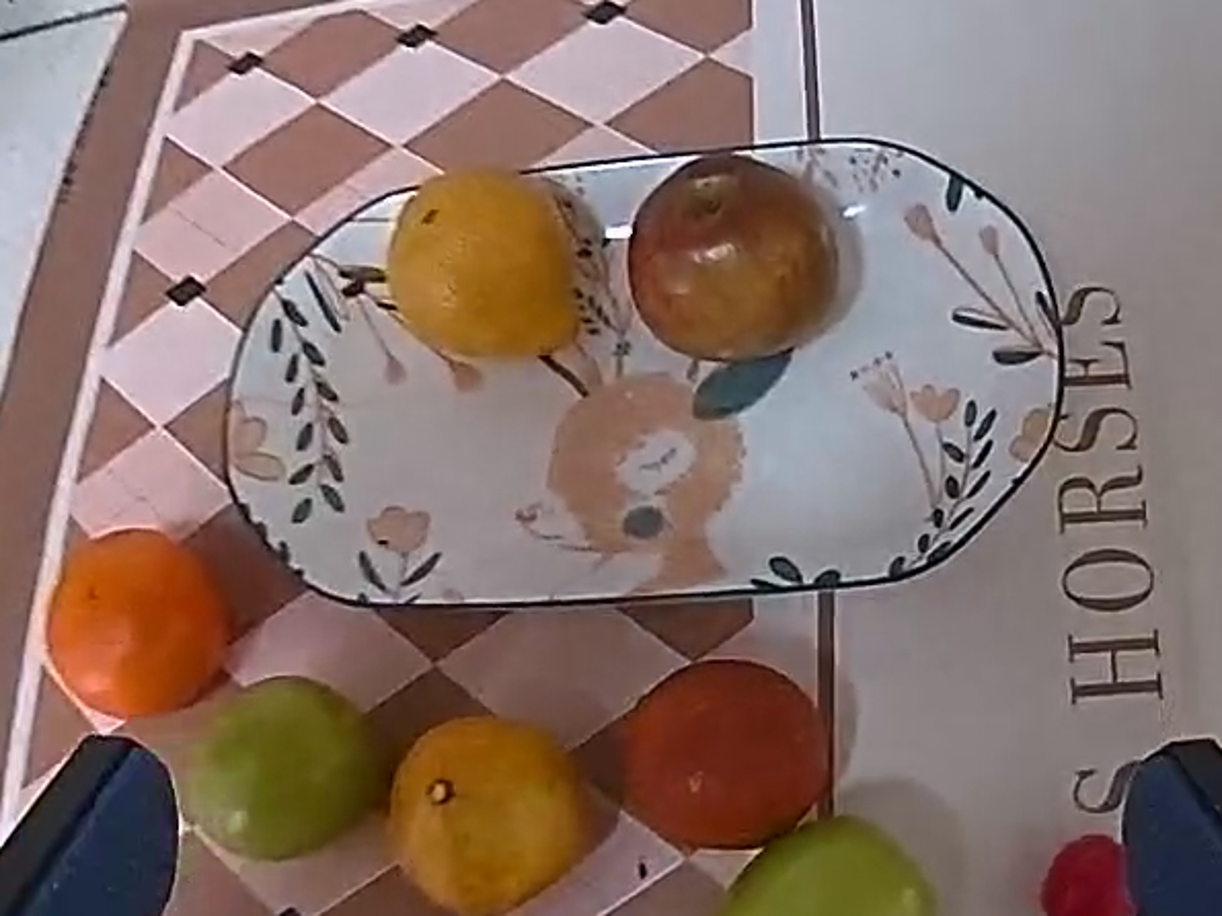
Q: With y measured upward from the image's bottom edge, is the y of the yellow fruit @ (483, 263) greater than the y of the green apple @ (284, 767)?
A: yes
Q: If I want a cropped picture showing the yellow citrus without the green apple @ (284, 767), should I cut from the right or left side?
A: left
Q: If I tell you to grab whichever is farther right in the image, which do you take, the yellow citrus or the brownish apple @ (734, 257)?
A: the brownish apple
Q: Would turning the camera right swing it toward or away from the green apple @ (284, 767)?
A: away from
Q: Which way should the patterned oval plate @ (859, 485) slide to get closer to the centre of the photo, right or left?
A: left
